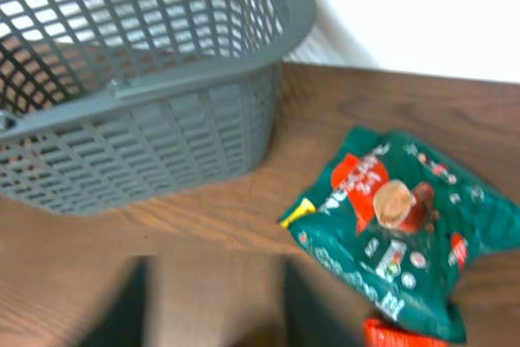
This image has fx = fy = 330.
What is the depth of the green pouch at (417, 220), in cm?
39.1
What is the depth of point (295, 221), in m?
0.410
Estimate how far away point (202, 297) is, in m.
0.440
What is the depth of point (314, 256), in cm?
42.2
